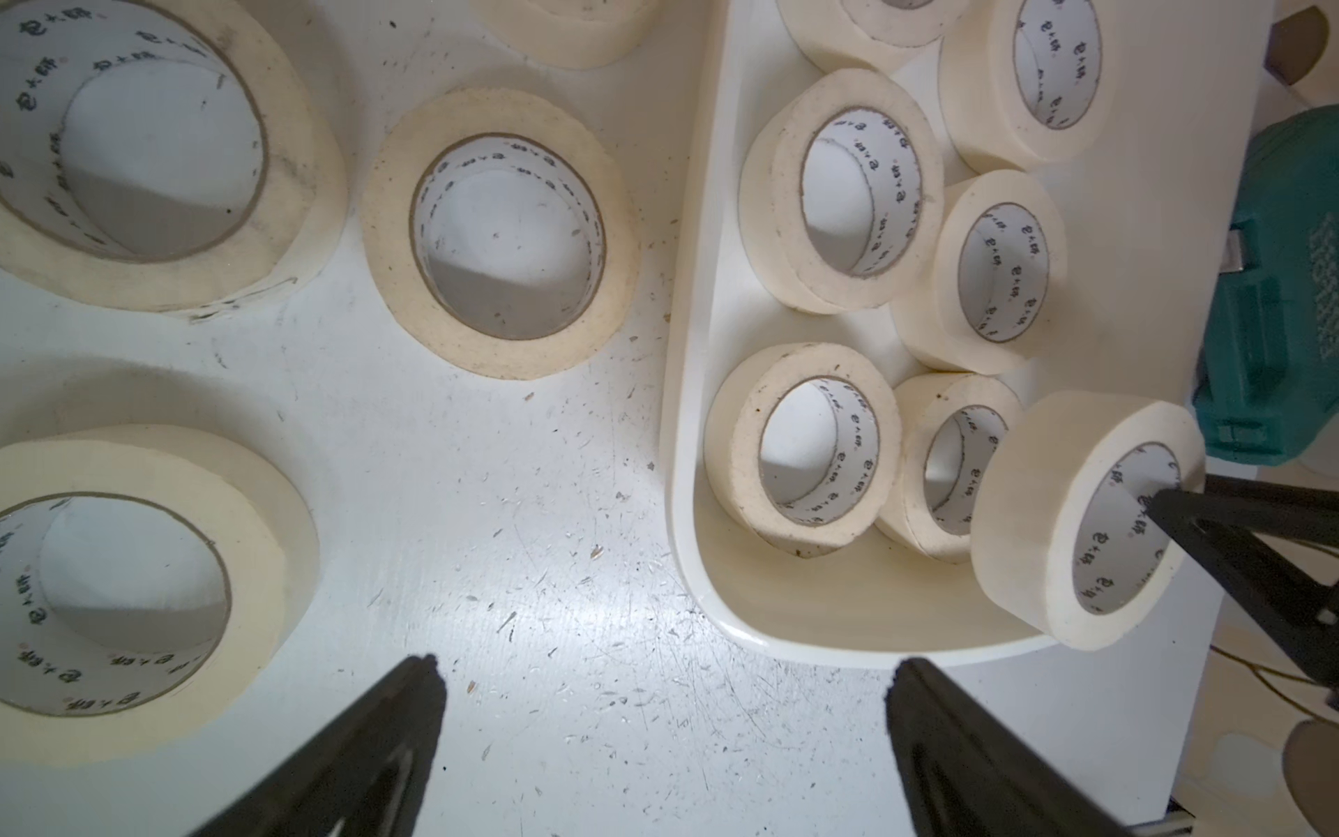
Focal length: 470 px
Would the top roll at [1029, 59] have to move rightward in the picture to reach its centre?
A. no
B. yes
A

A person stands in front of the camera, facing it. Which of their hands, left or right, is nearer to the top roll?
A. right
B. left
B

